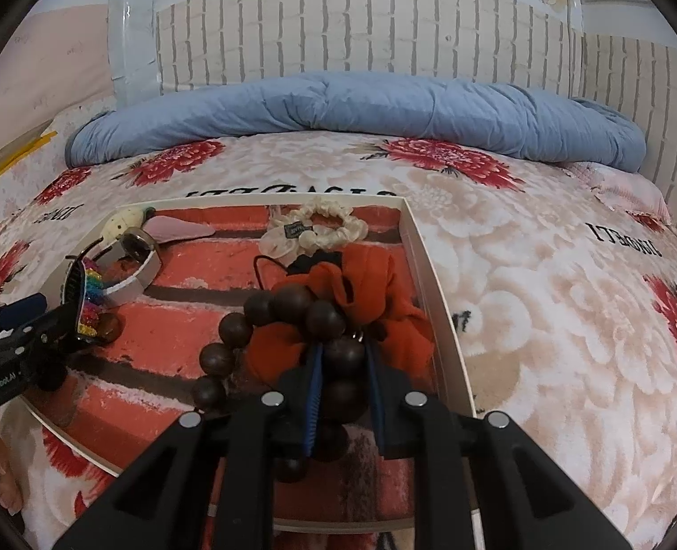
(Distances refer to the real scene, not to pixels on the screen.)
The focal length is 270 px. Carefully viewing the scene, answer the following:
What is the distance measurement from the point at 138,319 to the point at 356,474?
177 millimetres

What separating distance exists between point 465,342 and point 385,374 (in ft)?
0.316

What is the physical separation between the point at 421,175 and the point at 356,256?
0.863 feet

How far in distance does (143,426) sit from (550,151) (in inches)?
32.64

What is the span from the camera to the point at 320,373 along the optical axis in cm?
9.7

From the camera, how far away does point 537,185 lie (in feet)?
1.270

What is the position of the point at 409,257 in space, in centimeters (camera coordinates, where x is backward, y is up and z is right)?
(-21.1, 1.4, 5.6)

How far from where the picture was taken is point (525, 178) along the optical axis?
1.331ft

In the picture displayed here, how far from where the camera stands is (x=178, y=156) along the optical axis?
0.478 m

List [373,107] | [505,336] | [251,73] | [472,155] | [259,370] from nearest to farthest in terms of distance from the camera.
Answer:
[259,370]
[505,336]
[472,155]
[373,107]
[251,73]

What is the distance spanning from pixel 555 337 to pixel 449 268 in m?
0.105

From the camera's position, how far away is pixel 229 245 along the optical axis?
229 mm

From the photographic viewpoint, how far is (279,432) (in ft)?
0.216

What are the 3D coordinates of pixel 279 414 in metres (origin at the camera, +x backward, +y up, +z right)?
(-0.071, -0.041, -0.017)

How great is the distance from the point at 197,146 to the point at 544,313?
2.190ft

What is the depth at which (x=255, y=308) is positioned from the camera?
135mm

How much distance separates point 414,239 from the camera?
20.1cm

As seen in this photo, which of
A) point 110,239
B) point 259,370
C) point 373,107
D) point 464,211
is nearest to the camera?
point 259,370

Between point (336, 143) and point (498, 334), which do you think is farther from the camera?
point (336, 143)

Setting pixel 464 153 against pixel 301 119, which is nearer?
pixel 464 153

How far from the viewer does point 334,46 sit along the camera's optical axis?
0.728m

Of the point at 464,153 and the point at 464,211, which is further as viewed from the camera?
the point at 464,153

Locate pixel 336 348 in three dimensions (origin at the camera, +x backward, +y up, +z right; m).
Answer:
(-0.110, -0.030, -0.001)
